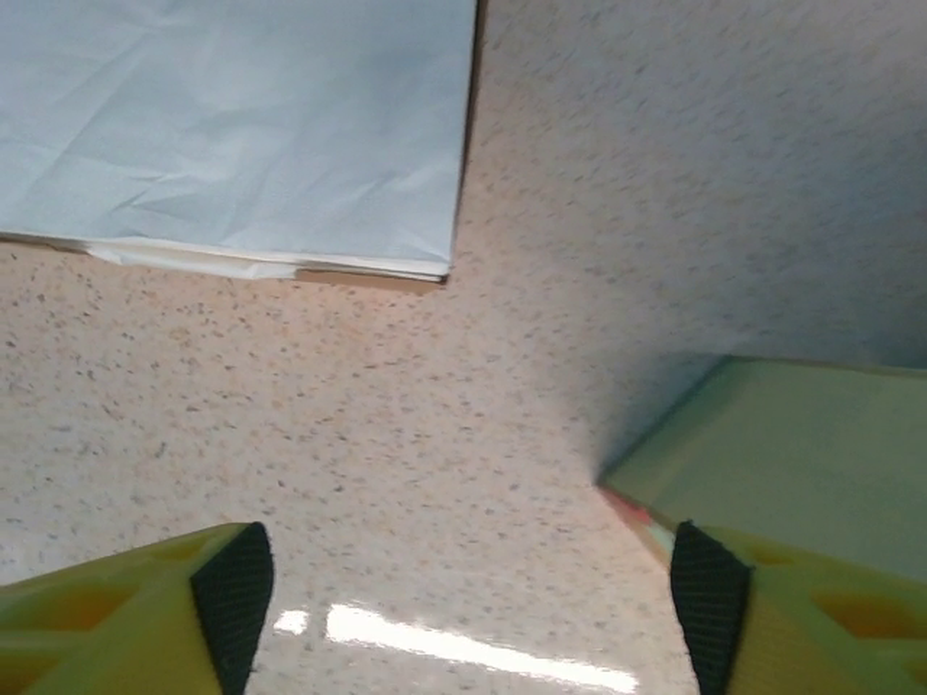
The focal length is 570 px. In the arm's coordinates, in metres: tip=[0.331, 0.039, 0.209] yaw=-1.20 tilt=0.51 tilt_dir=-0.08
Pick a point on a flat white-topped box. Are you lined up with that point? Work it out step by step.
Flat white-topped box: pixel (232, 131)
Spot straight below the gripper: (380, 408)
Offset right in the picture ≈ -0.061 m
Offset up in the picture ≈ 0.115 m
Picture right, in the arm's axes = (cos(yaw), sin(yaw)) = (cos(-1.20), sin(-1.20)) = (0.362, -0.932)
Picture up, in the arm's axes = (-sin(yaw), cos(yaw)) = (0.932, 0.362)
Move = offset right × picture right + offset up × picture up = -0.061 × (0.362, -0.932) + 0.115 × (0.932, 0.362) = (0.085, 0.098) m
New position = tip + move = (0.331, 0.039) + (0.085, 0.098) = (0.416, 0.137) m
Distance to move = √(0.085² + 0.098²) = 0.130 m
Lined up (within 0.02 m)? 0.130 ≥ 0.02, so no
